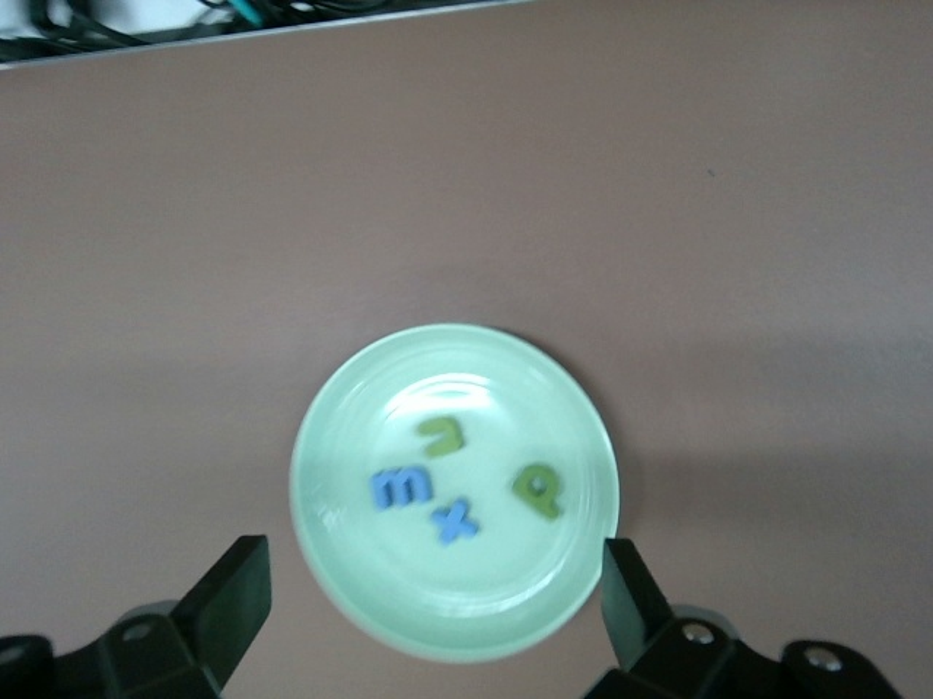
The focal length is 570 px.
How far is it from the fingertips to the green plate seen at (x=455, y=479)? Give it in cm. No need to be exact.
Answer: Approximately 19 centimeters.
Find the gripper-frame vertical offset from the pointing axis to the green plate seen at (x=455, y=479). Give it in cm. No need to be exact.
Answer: Down: 3 centimeters.
